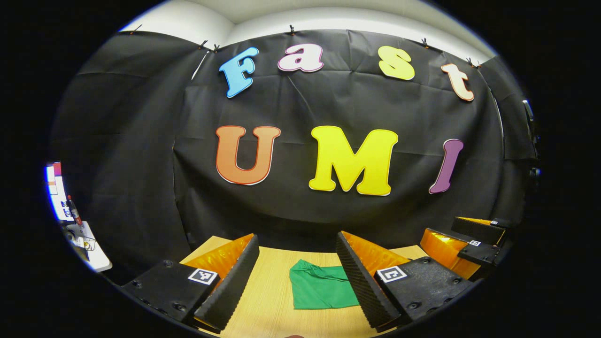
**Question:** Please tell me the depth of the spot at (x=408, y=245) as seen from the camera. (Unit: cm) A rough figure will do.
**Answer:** That's 59 cm.

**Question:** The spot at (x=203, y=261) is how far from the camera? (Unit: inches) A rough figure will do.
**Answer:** Looks like 3 in.

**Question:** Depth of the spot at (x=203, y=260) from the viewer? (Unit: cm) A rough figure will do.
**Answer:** The camera is 8 cm from the spot at (x=203, y=260).

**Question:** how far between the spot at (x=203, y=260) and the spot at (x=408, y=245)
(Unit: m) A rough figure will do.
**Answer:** About 0.95 m, straight-line.

